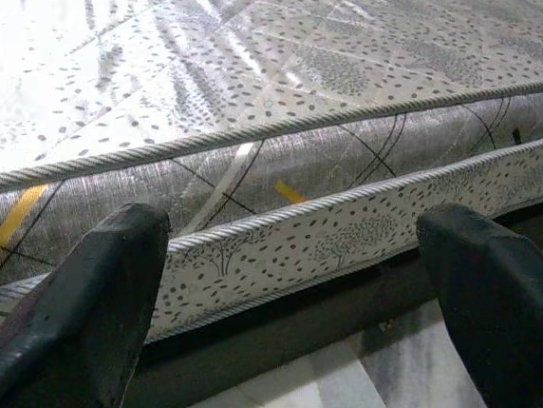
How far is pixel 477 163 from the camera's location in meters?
0.416

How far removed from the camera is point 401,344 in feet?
2.204

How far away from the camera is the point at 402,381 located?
0.630m

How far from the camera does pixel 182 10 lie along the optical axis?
0.473 m

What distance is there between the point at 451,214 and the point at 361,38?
1.422 feet

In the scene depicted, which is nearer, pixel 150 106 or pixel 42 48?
pixel 150 106

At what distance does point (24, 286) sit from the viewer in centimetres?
25.8

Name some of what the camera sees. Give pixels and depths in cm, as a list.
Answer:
- mattress (274, 167): 31.0 cm

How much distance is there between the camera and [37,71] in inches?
13.25

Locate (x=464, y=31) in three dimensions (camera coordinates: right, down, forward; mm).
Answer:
(265, -236, 529)

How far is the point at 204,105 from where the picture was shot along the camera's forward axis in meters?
0.328

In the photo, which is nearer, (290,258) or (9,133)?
(9,133)

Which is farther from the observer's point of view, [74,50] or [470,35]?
[470,35]

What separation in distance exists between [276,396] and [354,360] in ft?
0.467

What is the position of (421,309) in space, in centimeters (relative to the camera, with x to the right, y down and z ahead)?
(27.6, 19.3, 72.1)

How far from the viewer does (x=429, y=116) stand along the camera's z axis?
37.3 cm

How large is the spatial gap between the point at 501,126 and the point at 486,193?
0.333ft

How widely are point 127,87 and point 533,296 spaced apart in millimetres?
341
